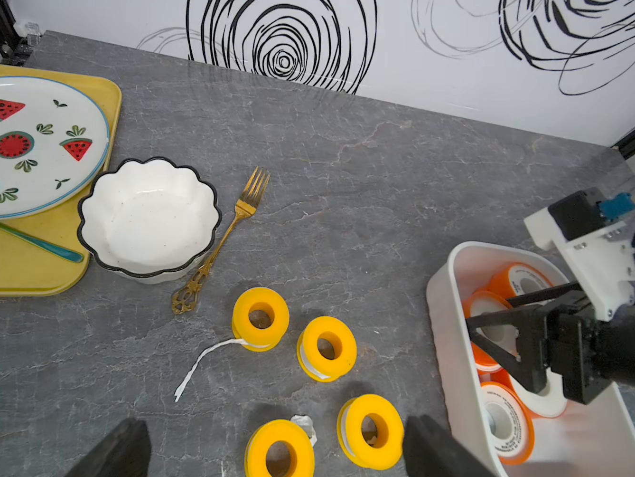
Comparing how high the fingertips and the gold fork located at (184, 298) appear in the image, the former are lower.
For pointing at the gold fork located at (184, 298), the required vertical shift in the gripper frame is down.
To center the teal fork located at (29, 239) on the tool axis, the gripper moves 257 millimeters left and 54 millimeters down.
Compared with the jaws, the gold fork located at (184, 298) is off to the left.
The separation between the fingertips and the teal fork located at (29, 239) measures 356 millimeters.
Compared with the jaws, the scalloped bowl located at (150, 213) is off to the left.
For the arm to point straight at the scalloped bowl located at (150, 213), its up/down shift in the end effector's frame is 46 millimeters down.
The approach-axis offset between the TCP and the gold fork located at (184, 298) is 218 millimeters.
